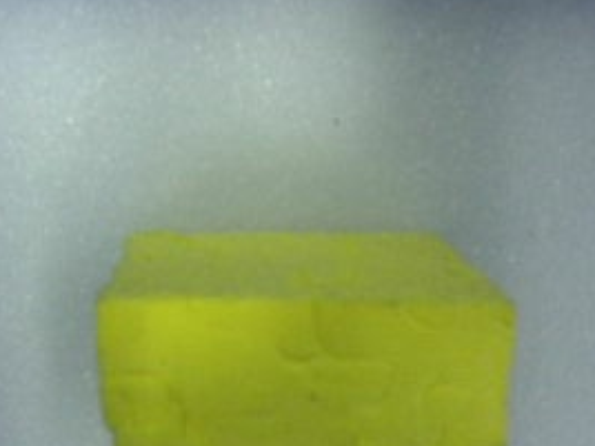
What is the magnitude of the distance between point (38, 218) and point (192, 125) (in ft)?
0.11

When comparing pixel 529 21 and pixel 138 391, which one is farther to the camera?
pixel 529 21

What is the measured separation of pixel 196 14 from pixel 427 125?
0.05 metres

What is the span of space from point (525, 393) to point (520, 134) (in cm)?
4.9

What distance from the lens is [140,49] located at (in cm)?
18.8

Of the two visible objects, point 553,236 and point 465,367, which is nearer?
point 465,367

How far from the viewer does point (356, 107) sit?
19.2 centimetres

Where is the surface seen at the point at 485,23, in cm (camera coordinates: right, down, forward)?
(3.5, -3.7, 19.1)

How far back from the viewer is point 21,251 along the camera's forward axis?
7.37 inches

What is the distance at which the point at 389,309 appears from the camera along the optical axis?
5.55 inches

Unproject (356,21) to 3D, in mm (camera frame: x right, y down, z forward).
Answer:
(11, -38, 190)

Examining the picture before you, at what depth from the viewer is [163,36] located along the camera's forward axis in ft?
0.62

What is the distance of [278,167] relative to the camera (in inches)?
7.54

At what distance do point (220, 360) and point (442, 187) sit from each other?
7.0 centimetres

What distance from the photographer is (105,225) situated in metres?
0.19

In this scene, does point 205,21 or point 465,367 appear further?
point 205,21

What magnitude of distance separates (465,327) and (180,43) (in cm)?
8.0

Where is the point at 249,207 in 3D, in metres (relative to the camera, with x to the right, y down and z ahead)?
(-0.009, -0.003, 0.192)

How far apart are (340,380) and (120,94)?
0.248ft

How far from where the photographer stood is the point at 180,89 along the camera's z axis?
0.19m

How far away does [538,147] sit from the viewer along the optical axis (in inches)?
7.58
